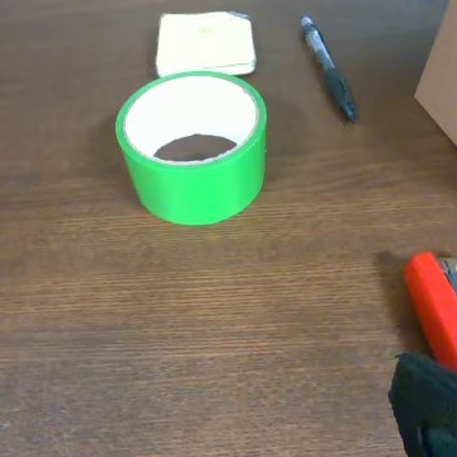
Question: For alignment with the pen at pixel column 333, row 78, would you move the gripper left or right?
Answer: right

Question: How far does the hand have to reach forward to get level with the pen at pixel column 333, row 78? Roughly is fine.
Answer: roughly 27 cm

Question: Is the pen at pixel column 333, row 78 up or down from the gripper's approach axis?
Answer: up

